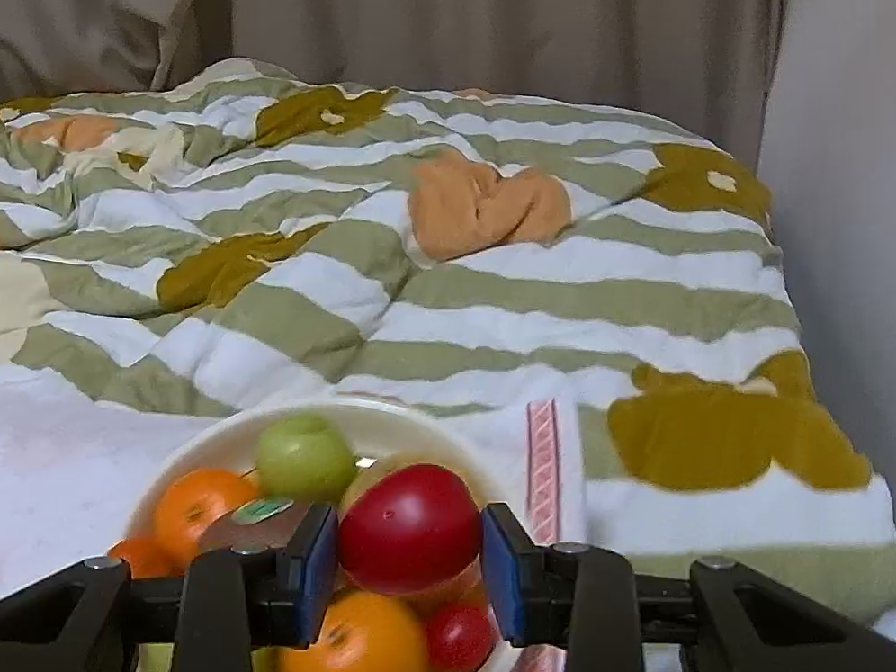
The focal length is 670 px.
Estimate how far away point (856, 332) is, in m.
0.787
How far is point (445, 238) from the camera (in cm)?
81.8
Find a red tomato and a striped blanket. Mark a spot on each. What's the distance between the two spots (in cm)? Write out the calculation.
Red tomato: at (412, 531), depth: about 13.3 cm
Striped blanket: at (22, 235), depth: about 89.6 cm
Gap in the image plane: about 62.2 cm
Depth gap = 89.6 - 13.3 = 76.3 cm
Total distance = sqrt(gap in the image plane^2 + depth gap^2) = sqrt(62.2^2 + 76.3^2) = 98.4 cm
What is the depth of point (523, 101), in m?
1.176
